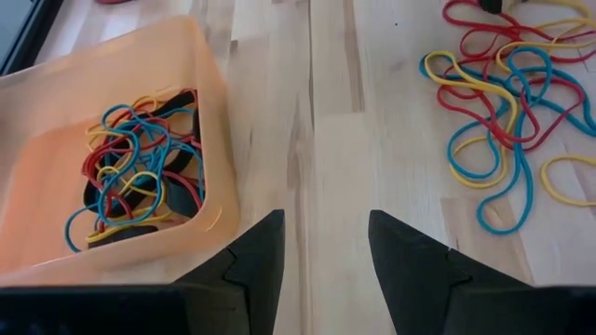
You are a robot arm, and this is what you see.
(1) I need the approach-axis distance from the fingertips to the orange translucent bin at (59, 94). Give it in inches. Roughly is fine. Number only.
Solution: 8
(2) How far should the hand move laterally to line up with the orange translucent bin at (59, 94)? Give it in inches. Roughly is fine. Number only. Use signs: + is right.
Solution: -10
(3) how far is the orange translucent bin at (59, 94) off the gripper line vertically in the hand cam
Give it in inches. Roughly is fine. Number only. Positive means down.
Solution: -1
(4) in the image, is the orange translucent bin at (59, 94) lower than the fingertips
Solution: no
